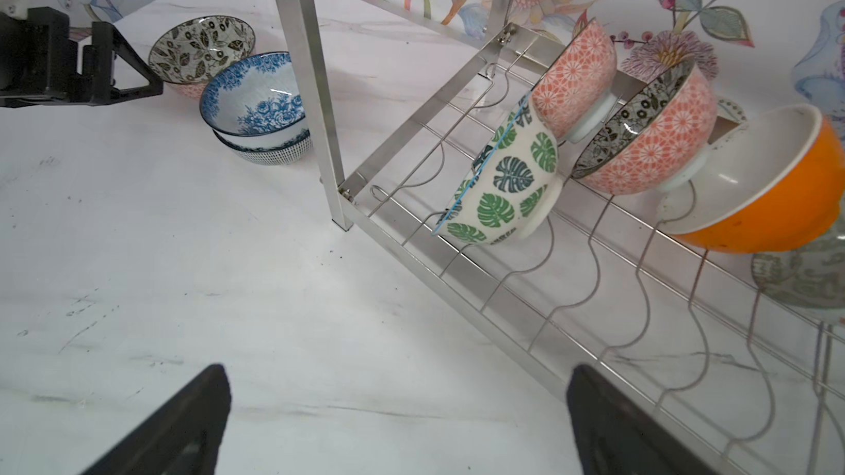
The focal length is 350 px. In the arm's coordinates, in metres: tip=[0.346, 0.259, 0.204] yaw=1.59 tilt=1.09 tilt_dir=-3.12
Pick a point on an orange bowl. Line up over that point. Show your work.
Orange bowl: at (770, 181)
Where the gripper would land: (399, 431)
Gap right in the image ~ 0.226 m
Gap up in the image ~ 0.116 m
Image right, in the arm's axes = (cos(yaw), sin(yaw)) = (cos(1.59), sin(1.59)) = (-0.019, 1.000)
Image up, in the arm's axes = (-sin(yaw), cos(yaw)) = (-1.000, -0.019)
Move = gap right * image right + gap up * image up = 0.226 * (-0.019, 1.000) + 0.116 * (-1.000, -0.019) = (-0.120, 0.224) m
New position = tip + move = (0.346, 0.259) + (-0.120, 0.224) = (0.226, 0.483) m
Length of the move = sqrt((-0.120)**2 + 0.224**2) = 0.254 m
Already lined up (within 0.02 m)? 0.254 >= 0.02, so no
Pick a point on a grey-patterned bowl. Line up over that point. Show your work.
Grey-patterned bowl: at (210, 42)
Where the gripper would land: (399, 431)
Gap right in the image ~ -0.229 m
Gap up in the image ~ 0.358 m
Image right, in the arm's axes = (cos(yaw), sin(yaw)) = (cos(1.59), sin(1.59)) = (-0.019, 1.000)
Image up, in the arm's axes = (-sin(yaw), cos(yaw)) = (-1.000, -0.019)
Move = gap right * image right + gap up * image up = -0.229 * (-0.019, 1.000) + 0.358 * (-1.000, -0.019) = (-0.354, -0.236) m
New position = tip + move = (0.346, 0.259) + (-0.354, -0.236) = (-0.008, 0.023) m
Length of the move = sqrt((-0.354)**2 + (-0.236)**2) = 0.425 m
Already lined up (within 0.02 m)? 0.425 >= 0.02, so no
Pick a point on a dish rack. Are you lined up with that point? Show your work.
Dish rack: at (760, 383)
Where the gripper would land: (399, 431)
Gap right in the image ~ 0.275 m
Gap up in the image ~ 0.032 m
Image right, in the arm's axes = (cos(yaw), sin(yaw)) = (cos(1.59), sin(1.59)) = (-0.019, 1.000)
Image up, in the arm's axes = (-sin(yaw), cos(yaw)) = (-1.000, -0.019)
Move = gap right * image right + gap up * image up = 0.275 * (-0.019, 1.000) + 0.032 * (-1.000, -0.019) = (-0.037, 0.274) m
New position = tip + move = (0.346, 0.259) + (-0.037, 0.274) = (0.309, 0.533) m
Length of the move = sqrt((-0.037)**2 + 0.274**2) = 0.276 m
Lined up (within 0.02 m)? 0.276 >= 0.02, so no
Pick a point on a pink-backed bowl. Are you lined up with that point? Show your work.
Pink-backed bowl: at (574, 100)
Where the gripper would land: (399, 431)
Gap right in the image ~ 0.133 m
Gap up in the image ~ 0.194 m
Image right, in the arm's axes = (cos(yaw), sin(yaw)) = (cos(1.59), sin(1.59)) = (-0.019, 1.000)
Image up, in the arm's axes = (-sin(yaw), cos(yaw)) = (-1.000, -0.019)
Move = gap right * image right + gap up * image up = 0.133 * (-0.019, 1.000) + 0.194 * (-1.000, -0.019) = (-0.197, 0.129) m
New position = tip + move = (0.346, 0.259) + (-0.197, 0.129) = (0.149, 0.388) m
Length of the move = sqrt((-0.197)**2 + 0.129**2) = 0.235 m
Lined up (within 0.02 m)? 0.235 >= 0.02, so no
